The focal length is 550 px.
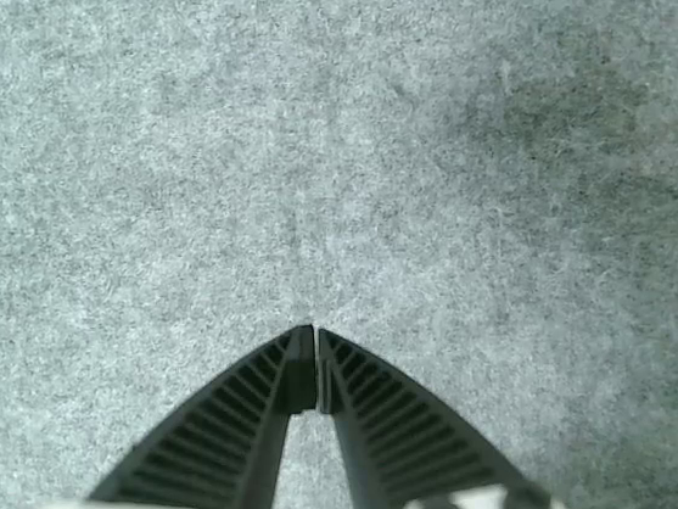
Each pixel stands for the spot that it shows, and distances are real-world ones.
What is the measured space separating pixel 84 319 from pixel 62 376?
0.102 ft

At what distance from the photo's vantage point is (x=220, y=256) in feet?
0.828

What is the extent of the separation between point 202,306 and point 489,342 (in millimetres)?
130

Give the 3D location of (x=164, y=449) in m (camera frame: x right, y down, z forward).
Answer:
(-0.029, 0.032, 0.091)

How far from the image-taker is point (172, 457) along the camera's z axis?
9.0 centimetres

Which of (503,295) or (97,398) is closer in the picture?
(503,295)

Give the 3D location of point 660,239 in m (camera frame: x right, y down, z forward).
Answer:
(0.131, -0.006, 0.223)

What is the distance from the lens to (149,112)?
0.825 feet

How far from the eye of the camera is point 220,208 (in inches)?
9.86

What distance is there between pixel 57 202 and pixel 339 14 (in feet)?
0.514

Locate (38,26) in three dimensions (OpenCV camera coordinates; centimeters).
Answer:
(-14.0, -10.6, 25.7)

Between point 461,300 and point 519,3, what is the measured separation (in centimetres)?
12.5

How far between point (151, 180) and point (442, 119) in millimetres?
134

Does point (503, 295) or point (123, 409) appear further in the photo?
point (123, 409)

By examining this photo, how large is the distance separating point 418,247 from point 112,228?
0.142 meters

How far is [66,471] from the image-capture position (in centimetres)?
27.4

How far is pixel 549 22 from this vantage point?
223 millimetres

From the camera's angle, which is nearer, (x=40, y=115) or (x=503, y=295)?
(x=503, y=295)

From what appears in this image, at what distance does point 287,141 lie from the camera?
0.797 ft

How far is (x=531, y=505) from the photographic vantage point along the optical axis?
74 mm

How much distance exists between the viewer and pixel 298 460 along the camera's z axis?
0.254 m
